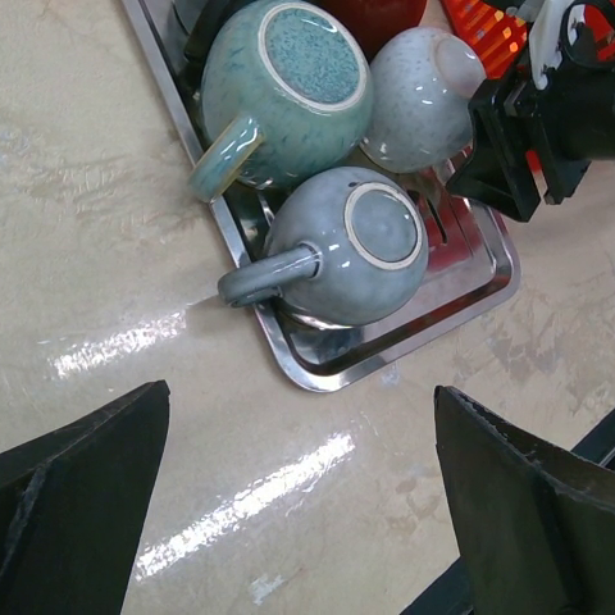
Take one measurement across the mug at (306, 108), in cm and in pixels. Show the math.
Real size ≈ 10.2 cm
Opposite edges: (202, 94), (369, 117)
Apparent size = sqrt((369 - 202)^2 + (117 - 94)^2) = 169 px
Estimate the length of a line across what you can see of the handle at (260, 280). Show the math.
Real size ≈ 5.8 cm
Opposite edges: (221, 295), (321, 258)
Apparent size = sqrt((321 - 221)^2 + (295 - 258)^2) = 107 px
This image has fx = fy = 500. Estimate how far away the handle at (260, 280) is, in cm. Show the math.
Depth = focal length * real size / apparent size = 500 * 5.8 / 107 = 27.1 cm
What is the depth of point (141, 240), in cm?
30.5
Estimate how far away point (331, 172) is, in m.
0.291
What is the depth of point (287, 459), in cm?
31.7
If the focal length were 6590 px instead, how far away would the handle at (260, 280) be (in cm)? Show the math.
Depth = focal length * real size / apparent size = 6590 * 5.8 / 107 = 357.2 cm
